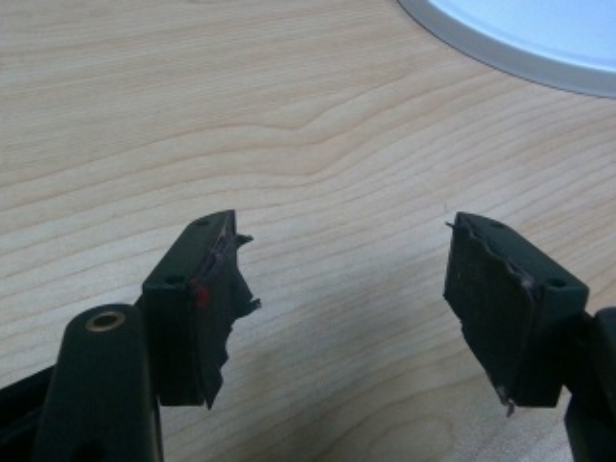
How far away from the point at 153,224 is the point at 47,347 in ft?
0.16

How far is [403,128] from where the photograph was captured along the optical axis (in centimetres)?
17.4

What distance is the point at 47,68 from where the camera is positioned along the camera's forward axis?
193 millimetres

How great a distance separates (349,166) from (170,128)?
0.08 metres

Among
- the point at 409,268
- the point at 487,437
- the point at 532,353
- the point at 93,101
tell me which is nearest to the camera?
the point at 532,353

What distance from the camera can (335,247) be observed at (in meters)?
0.14

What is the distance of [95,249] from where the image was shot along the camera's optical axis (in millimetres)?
142

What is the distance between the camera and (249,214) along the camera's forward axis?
150 mm

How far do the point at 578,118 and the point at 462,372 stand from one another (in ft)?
0.42

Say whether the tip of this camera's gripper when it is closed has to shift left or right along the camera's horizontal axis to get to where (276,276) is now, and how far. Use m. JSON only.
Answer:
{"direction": "left", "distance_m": 0.020}

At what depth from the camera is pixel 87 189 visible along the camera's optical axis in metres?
0.16

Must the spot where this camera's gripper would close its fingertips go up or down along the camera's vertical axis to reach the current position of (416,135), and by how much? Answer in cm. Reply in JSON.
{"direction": "up", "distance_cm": 4.7}

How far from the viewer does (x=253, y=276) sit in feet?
0.45

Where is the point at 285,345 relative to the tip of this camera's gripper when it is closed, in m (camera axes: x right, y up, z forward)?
(-0.016, -0.027, 0.012)

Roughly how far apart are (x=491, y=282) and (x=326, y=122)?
0.11m

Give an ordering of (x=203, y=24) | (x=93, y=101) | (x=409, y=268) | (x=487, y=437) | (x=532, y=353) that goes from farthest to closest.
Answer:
(x=203, y=24) → (x=93, y=101) → (x=409, y=268) → (x=487, y=437) → (x=532, y=353)

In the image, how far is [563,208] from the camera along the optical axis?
6.03 inches

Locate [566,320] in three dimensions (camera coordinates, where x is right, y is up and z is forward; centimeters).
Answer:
(4.4, -1.5, 7.1)

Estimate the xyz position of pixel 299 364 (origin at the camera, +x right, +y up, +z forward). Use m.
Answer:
(-0.003, -0.039, 0.122)

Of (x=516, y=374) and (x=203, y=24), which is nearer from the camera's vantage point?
(x=516, y=374)

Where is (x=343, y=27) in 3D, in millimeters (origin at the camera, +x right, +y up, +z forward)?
(18, 103, 212)

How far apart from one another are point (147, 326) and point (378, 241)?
0.301 ft

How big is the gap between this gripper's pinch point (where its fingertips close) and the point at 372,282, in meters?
0.03

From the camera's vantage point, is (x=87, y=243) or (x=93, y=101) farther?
(x=93, y=101)

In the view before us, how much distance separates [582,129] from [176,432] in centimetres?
19.0

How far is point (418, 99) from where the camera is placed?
18.4cm

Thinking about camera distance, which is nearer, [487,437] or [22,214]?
[487,437]
